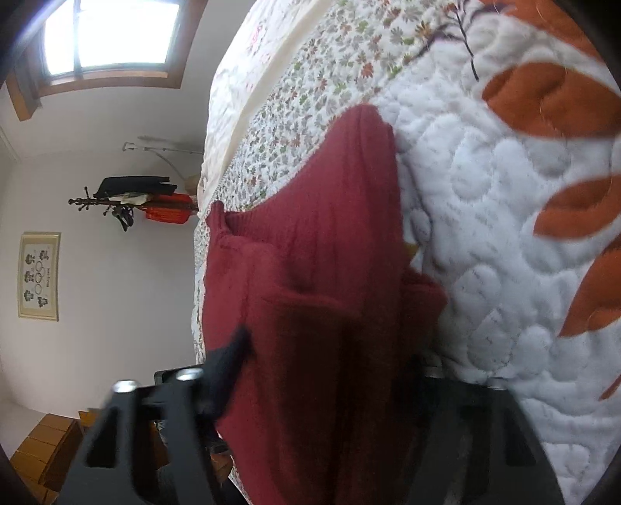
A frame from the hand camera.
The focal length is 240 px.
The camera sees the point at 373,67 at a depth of 0.10 m.
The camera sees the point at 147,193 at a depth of 1.69 m.
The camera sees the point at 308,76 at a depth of 0.18 m.
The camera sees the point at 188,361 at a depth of 2.11 m.
